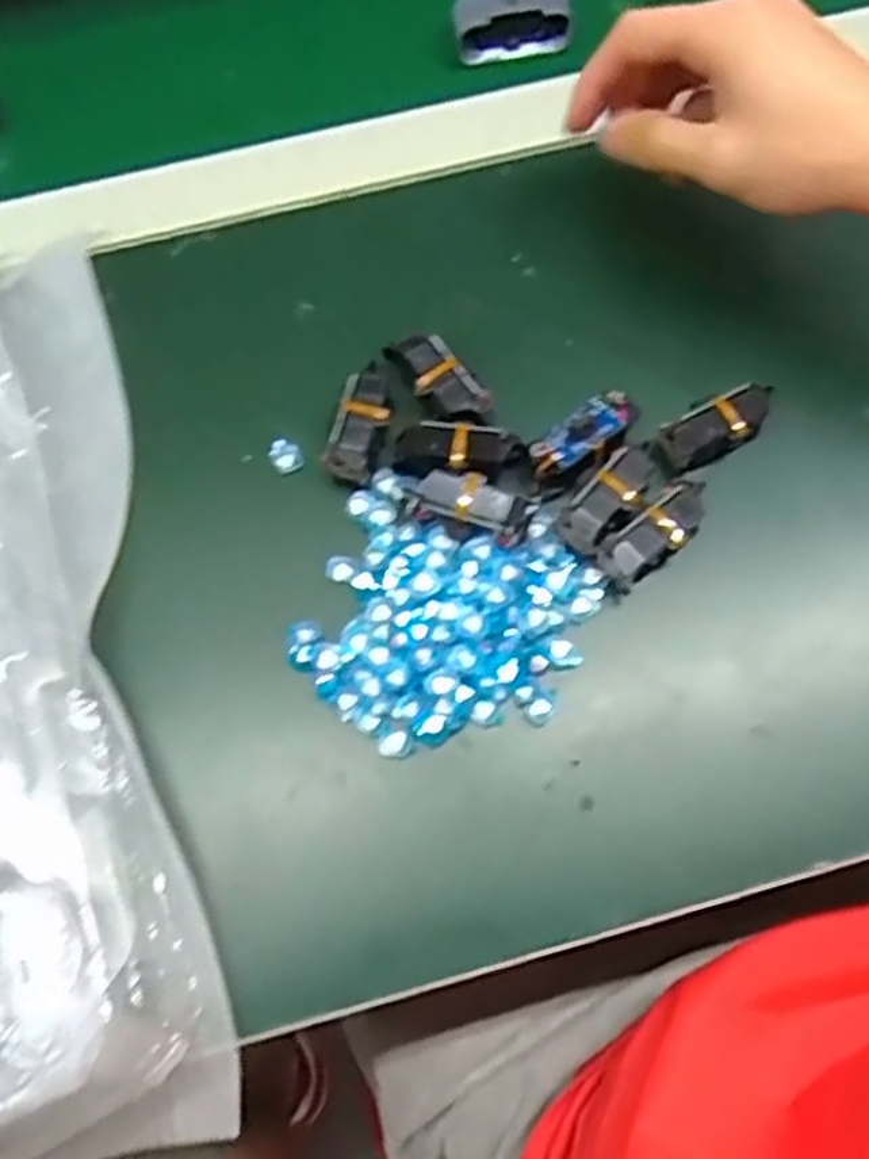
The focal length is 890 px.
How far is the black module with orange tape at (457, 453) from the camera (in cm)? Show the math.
Endpoints: (392, 447), (522, 451)
Physical span ≈ 5.4 cm
Span in the image = sqrt((522 - 392)^2 + (451 - 447)^2) = 130 px
Distance = focal length * physical span / span in the image = 890 * 5.4 / 130 = 37.0 cm
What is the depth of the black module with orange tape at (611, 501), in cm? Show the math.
Endpoints: (649, 455), (565, 544)
Physical span ≈ 5.0 cm
Span in the image = sqrt((649 - 565)^2 + (544 - 455)^2) = 122 px
Distance = focal length * physical span / span in the image = 890 * 5.0 / 122 = 36.5 cm
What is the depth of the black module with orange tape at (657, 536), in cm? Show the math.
Endpoints: (604, 572), (704, 484)
Physical span ≈ 5.3 cm
Span in the image = sqrt((704 - 604)^2 + (572 - 484)^2) = 133 px
Distance = focal length * physical span / span in the image = 890 * 5.3 / 133 = 35.5 cm
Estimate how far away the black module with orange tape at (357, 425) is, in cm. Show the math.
Endpoints: (375, 364), (340, 483)
Physical span ≈ 5.2 cm
Span in the image = sqrt((375 - 340)^2 + (483 - 364)^2) = 124 px
Distance = focal length * physical span / span in the image = 890 * 5.2 / 124 = 37.3 cm
